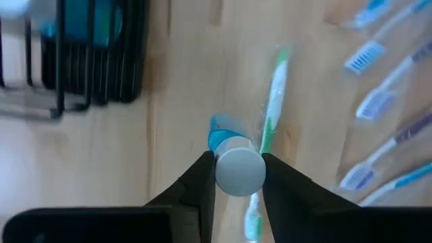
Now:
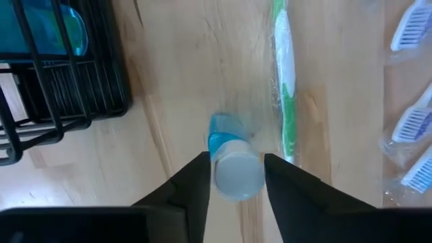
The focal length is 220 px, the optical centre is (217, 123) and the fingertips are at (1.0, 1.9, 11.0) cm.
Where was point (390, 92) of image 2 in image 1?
[347, 148]
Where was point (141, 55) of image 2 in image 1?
[160, 59]
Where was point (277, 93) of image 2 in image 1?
[262, 123]
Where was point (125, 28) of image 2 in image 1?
[153, 34]
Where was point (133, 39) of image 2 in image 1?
[158, 44]
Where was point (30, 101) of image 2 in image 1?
[48, 68]
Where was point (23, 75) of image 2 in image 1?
[51, 47]
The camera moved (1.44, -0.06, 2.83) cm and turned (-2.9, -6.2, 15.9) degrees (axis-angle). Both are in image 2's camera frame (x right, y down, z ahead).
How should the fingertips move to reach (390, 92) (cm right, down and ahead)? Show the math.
Match in image 1: (347, 148)
Lens distortion: small
With the camera's turn undone = (347, 148) rotated by (2.9, 6.2, -15.9) degrees = (382, 96)
Parallax in x = 382 − 390 = -8 px, too small to triangulate
Depth ≈ 17.5 cm
Right of the camera ≈ 14.0 cm
Down from the camera ≈ -2.5 cm
Offset = (right, down, depth) − fingertips = (14.0, -2.5, 17.5) − (1.0, 1.9, 11.0) = (13.0, -4.4, 6.5) cm
Between the fingers? no
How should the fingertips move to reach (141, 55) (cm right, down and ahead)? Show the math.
Match in image 1: (160, 59)
Lens distortion: small
With the camera's turn undone = (160, 59) rotated by (2.9, 6.2, -15.9) degrees = (167, 63)
Parallax in x = 167 − 141 = 26 px
Pixels from centre = 167 − 217 = -50 px
Depth = (focal length × move right − pixels from centre × move ahead) / parallax = (220 × 1.44 − (-50) × 2.83) / 26 = (316.8 − (-141.5)) / 26 = 458.3 / 26 = 17.6 cm
Right of the camera ≈ -6.2 cm
Down from the camera ≈ -5.6 cm
Offset = (right, down, depth) − fingertips = (-6.2, -5.6, 17.6) − (1.0, 1.9, 11.0) = (-7.2, -7.5, 6.6) cm
Between the fingers? no
